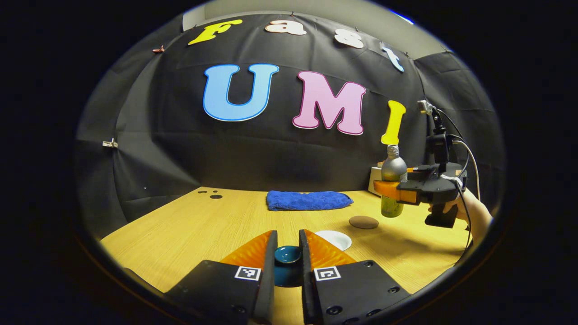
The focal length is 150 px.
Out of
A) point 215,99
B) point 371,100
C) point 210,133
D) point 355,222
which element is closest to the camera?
point 355,222

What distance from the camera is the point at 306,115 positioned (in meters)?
0.599

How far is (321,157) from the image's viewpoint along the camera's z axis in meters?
0.670

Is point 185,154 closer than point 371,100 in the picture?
Yes

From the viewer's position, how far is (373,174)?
2.402ft

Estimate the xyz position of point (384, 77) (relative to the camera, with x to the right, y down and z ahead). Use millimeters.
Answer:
(610, -633, 586)

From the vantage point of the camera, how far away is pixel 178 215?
312mm

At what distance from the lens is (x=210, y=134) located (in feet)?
1.816

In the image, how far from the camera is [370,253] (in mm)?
216

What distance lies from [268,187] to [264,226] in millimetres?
330

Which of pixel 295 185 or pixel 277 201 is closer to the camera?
pixel 277 201

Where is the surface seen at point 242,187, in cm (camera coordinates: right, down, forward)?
(-21.3, 11.3, 66.1)

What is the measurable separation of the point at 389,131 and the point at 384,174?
632mm

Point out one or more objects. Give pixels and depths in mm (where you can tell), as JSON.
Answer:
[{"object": "water bottle", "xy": [392, 176]}, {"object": "white saucer-like dish", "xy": [335, 239], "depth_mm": 244}, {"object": "wooden desk", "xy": [189, 225], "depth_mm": 277}, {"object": "folded blue towel", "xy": [308, 199], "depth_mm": 552}, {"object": "flat brown round coaster", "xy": [364, 222], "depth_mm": 374}]

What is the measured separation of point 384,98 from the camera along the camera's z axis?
2.043 ft

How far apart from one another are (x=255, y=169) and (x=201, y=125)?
33.8 centimetres

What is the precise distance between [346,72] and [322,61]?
14.4 cm

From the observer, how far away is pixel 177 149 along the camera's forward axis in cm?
53.3
